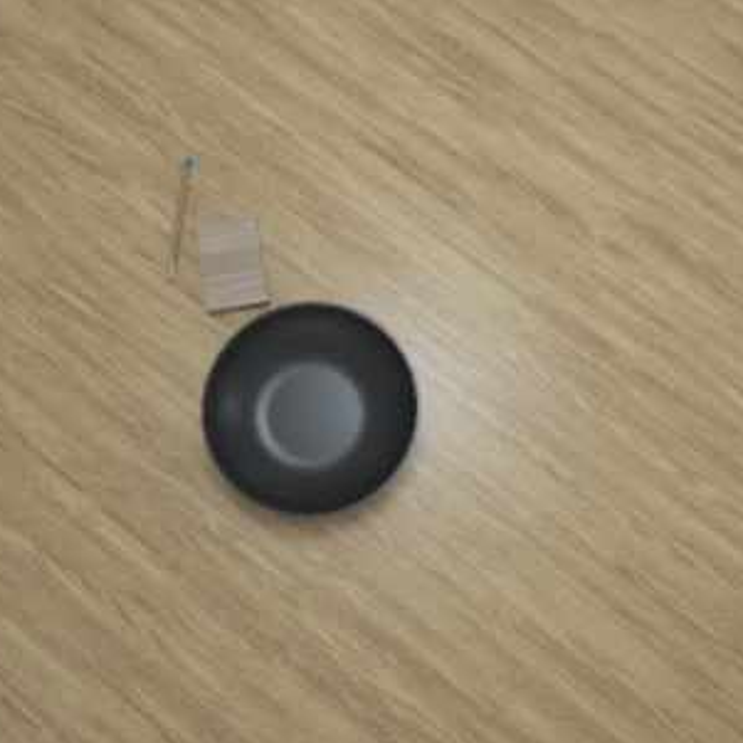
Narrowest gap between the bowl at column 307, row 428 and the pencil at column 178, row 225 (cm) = 8.7 centimetres
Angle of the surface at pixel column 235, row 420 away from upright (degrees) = 54 degrees
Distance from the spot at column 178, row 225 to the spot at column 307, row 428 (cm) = 20.9 centimetres
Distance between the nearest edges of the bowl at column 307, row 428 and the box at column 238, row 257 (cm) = 2.4 centimetres
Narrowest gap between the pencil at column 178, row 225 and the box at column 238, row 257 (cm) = 1.2 centimetres
